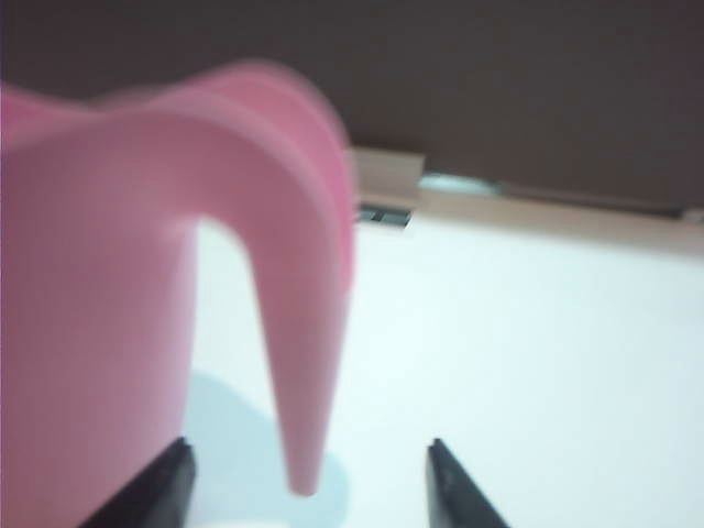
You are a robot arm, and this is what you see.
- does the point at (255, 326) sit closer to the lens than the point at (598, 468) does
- No
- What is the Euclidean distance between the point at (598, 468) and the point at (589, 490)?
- 19mm
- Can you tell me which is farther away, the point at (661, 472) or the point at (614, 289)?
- The point at (614, 289)
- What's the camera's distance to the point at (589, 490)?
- 269mm
